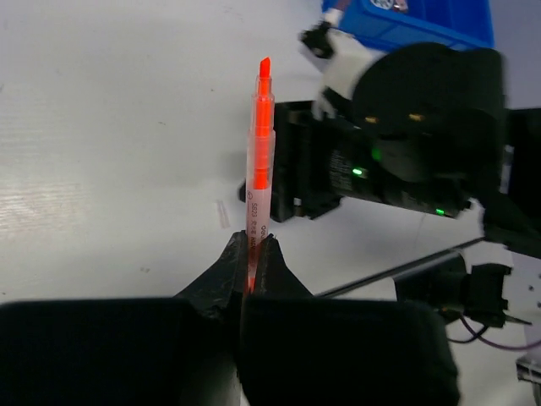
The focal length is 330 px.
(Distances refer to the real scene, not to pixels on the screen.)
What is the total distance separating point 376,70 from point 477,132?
0.061 m

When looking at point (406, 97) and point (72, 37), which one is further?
point (72, 37)

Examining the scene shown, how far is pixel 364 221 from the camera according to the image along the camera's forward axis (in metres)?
0.516

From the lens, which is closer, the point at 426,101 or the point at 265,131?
the point at 265,131

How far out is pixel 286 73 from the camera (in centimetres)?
46.0

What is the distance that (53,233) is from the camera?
0.307 meters

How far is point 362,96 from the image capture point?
7.04 inches

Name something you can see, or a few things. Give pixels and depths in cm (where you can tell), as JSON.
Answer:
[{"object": "thin orange pen", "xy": [260, 152], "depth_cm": 11.9}, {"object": "blue tray", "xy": [448, 25]}]

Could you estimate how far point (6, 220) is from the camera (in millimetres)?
290

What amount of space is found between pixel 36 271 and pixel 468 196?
14.04 inches

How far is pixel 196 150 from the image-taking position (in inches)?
15.16

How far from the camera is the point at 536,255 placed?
183 millimetres

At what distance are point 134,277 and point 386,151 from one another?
28.0 centimetres

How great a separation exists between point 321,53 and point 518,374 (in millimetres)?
835

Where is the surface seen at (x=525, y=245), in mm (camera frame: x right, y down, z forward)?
(143, 22, 184)

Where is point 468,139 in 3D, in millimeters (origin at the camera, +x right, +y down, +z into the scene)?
(96, -32, 159)

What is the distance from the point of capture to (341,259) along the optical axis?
48.7 centimetres

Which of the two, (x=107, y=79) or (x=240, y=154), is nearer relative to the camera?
(x=107, y=79)
